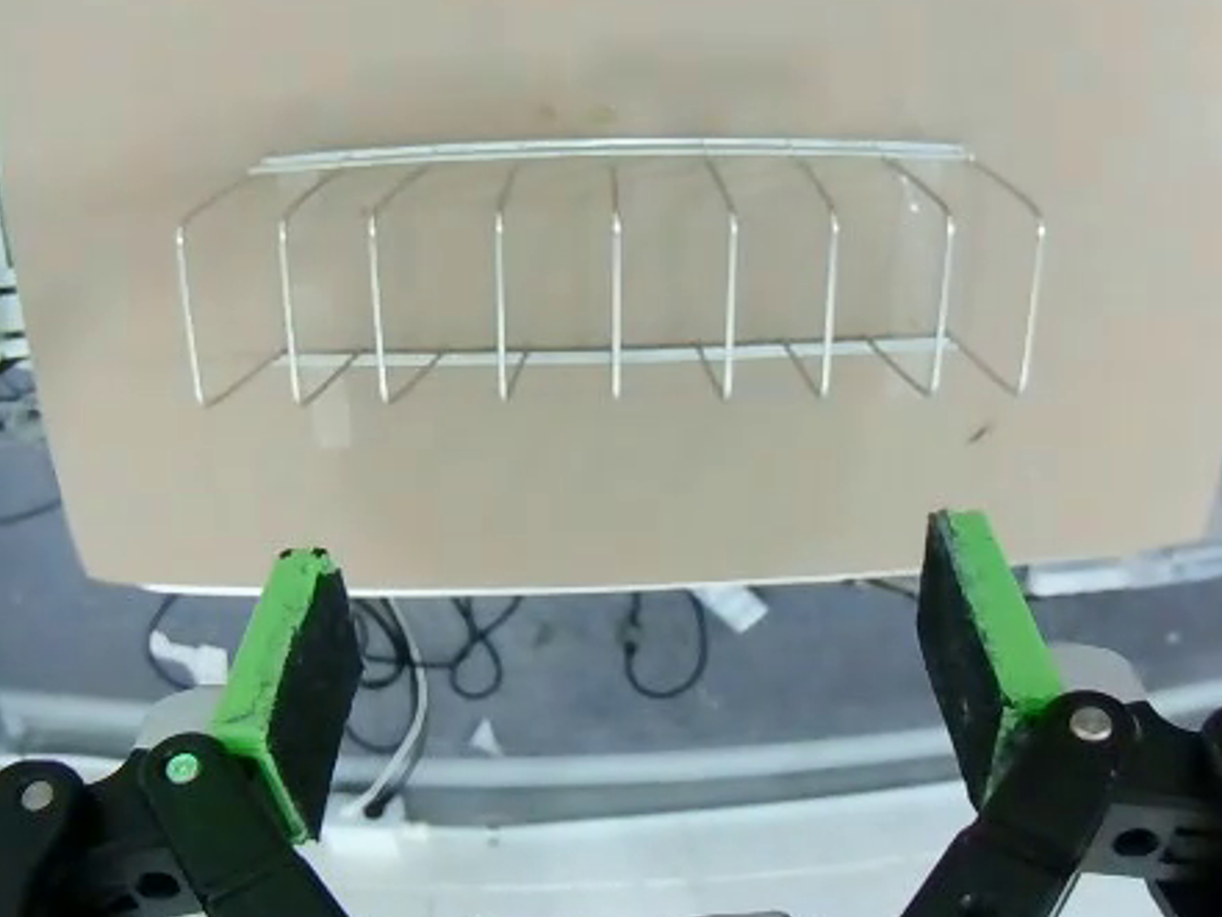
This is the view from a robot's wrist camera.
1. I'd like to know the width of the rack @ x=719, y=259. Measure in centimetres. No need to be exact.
11
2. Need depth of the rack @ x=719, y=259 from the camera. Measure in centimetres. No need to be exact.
43
